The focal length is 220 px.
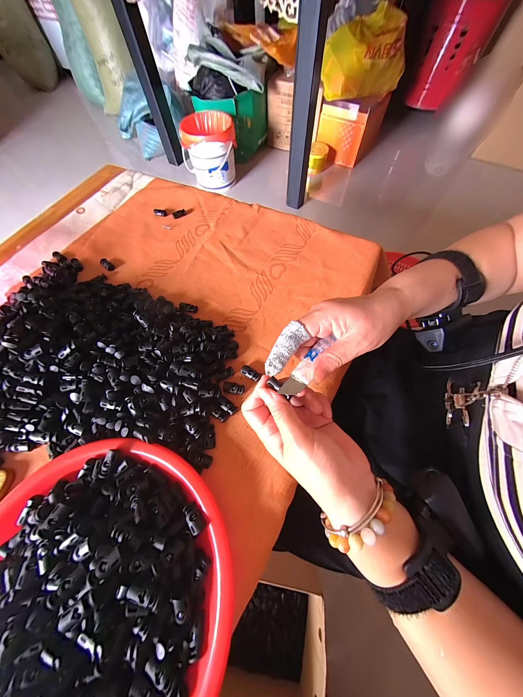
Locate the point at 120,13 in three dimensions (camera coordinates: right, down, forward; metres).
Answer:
(-0.566, -1.350, 0.888)

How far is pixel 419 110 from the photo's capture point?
4.821ft

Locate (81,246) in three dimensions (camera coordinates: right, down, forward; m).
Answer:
(-0.345, -0.196, 0.424)

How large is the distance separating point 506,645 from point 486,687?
0.091 ft

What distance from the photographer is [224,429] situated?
0.891 ft

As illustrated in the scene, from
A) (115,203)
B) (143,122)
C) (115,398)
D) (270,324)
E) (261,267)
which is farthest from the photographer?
(143,122)

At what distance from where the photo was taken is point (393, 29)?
98.7 centimetres

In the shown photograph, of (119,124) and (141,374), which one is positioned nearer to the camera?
(141,374)

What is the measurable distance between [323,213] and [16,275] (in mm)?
1636

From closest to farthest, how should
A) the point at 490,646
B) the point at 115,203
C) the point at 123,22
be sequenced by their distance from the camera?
1. the point at 490,646
2. the point at 115,203
3. the point at 123,22

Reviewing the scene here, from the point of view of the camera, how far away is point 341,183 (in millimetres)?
1453

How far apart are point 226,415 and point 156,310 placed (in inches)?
7.53

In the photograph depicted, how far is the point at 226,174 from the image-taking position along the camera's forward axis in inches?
48.43

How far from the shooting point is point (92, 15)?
1247mm

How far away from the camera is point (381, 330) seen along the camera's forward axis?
7.78 inches

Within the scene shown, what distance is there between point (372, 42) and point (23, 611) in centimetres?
191.4

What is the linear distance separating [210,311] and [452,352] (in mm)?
336

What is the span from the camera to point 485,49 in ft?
4.062

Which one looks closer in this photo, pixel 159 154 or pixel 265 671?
pixel 265 671

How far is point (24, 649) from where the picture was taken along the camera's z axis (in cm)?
18.0

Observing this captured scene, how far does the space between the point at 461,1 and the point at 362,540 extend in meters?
2.348

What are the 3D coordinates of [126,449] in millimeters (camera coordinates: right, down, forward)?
(-151, 114, 248)

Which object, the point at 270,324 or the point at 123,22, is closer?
the point at 270,324
